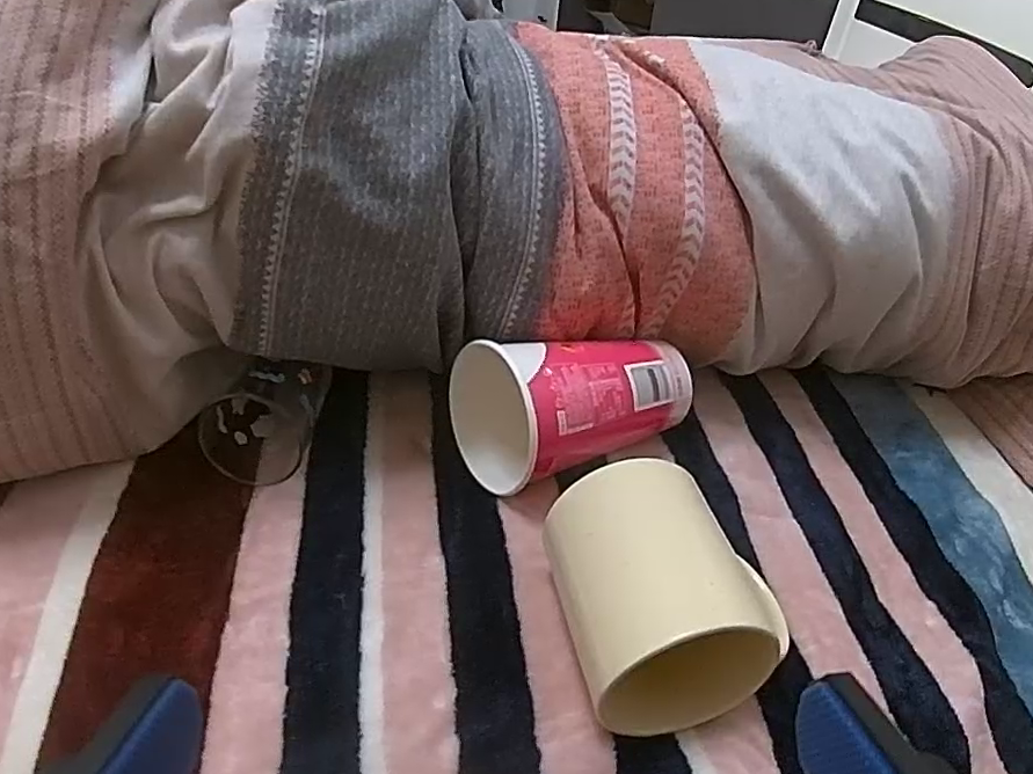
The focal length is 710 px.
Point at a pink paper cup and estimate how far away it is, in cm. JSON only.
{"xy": [568, 410], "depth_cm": 35.6}
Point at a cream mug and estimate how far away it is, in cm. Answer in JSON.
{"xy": [660, 598], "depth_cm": 26.4}
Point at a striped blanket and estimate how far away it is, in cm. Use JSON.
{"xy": [386, 730], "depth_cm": 27.7}
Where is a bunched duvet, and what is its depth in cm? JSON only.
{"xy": [296, 197], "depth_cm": 29.3}
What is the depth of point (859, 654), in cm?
32.4
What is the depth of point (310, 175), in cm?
28.9
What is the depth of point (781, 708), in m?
0.300
